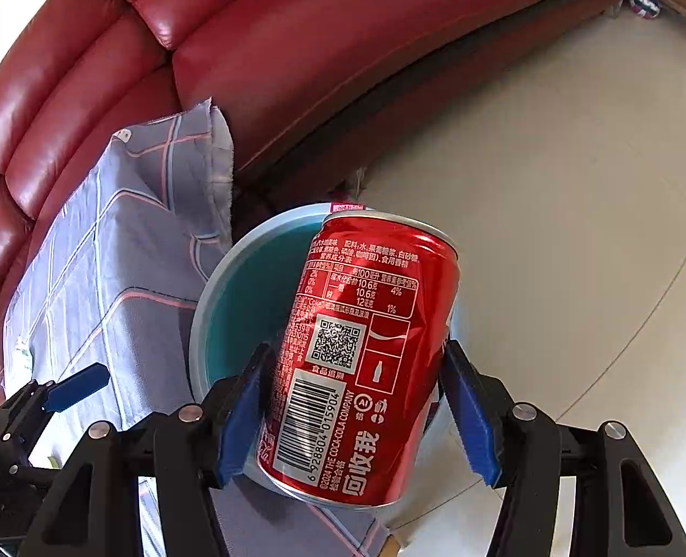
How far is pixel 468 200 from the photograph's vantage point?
26.28 inches

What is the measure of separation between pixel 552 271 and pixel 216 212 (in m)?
0.618

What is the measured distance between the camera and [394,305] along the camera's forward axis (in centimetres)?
9.5

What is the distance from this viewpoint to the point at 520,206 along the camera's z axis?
2.037 ft

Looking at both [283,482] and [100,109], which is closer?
[283,482]

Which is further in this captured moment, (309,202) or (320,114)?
(309,202)

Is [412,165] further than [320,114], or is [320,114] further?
[412,165]

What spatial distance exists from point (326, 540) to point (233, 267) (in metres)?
0.267

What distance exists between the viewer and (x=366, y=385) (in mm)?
90

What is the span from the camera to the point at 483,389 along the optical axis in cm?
8.3

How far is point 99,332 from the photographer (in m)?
0.262

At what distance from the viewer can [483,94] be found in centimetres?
72.7

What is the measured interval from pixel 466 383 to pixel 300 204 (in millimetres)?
596

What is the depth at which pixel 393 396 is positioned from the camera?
9.1 cm

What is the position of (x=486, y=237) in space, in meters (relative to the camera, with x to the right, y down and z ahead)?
(0.294, -0.083, 0.631)

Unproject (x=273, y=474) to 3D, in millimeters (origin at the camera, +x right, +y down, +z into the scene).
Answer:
(-22, 62, 91)

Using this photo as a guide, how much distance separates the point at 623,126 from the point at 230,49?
3.119ft

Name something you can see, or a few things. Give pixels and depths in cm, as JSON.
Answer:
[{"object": "tiled floor", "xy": [605, 189], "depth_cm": 55.2}, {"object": "red cola can", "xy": [358, 361], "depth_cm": 9.2}]
